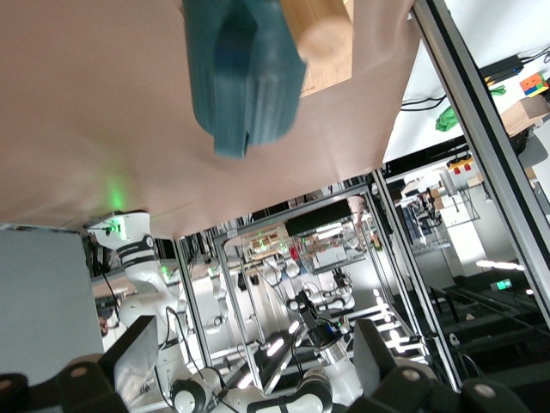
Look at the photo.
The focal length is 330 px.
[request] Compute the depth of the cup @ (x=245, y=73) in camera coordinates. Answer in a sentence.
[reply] I'd say 17.5 centimetres.
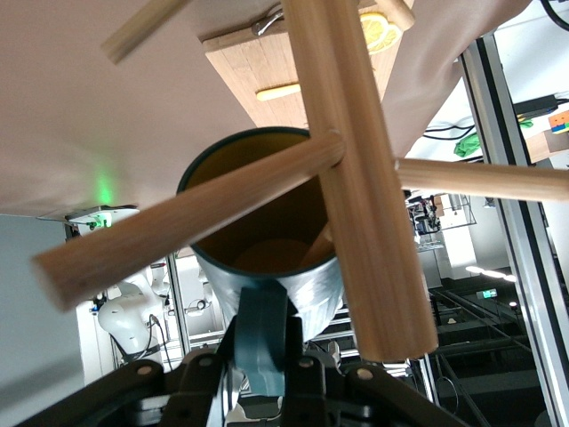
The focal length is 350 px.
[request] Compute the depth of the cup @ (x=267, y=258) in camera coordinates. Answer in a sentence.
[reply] I'd say 22.3 centimetres.
